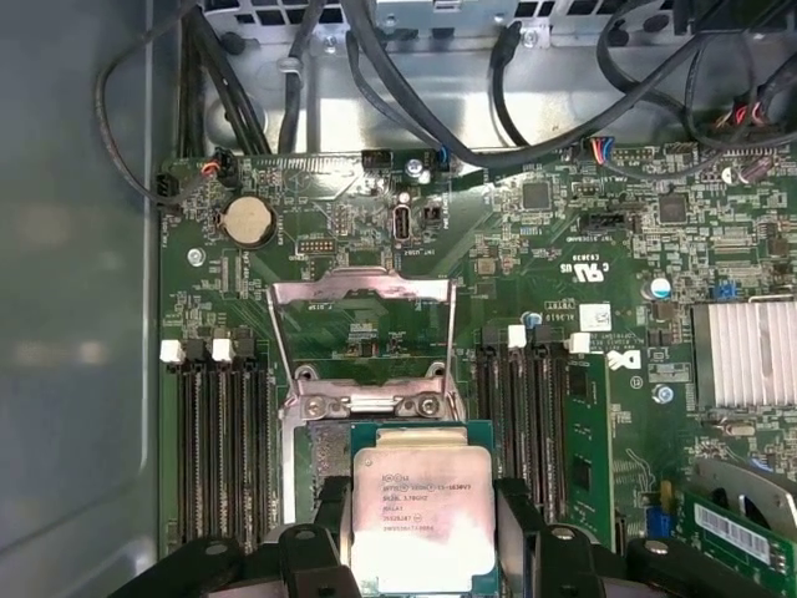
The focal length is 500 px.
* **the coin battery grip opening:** 0.023 meters
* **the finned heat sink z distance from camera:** 0.196 meters
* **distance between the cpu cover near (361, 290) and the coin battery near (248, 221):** 0.056 meters
